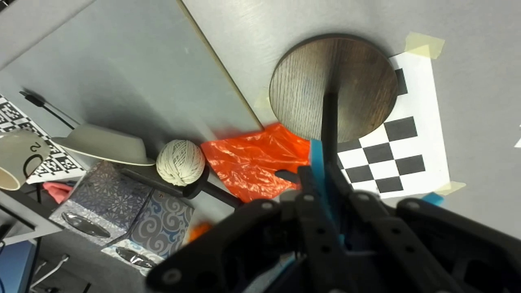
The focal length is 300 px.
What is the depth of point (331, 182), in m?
0.151
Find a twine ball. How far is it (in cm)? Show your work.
Position in the image: (180, 164)
Edge pixels: (159, 152), (202, 172)
Apparent span = √((202 − 159)² + (172 − 152)²) = 47 px
Actual span ≈ 7.7 cm
Distance from the camera = focal length × actual span ÷ apparent span = 300 × 7.7 ÷ 47 = 49.1 cm
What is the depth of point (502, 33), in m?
0.325
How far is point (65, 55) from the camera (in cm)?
45.0
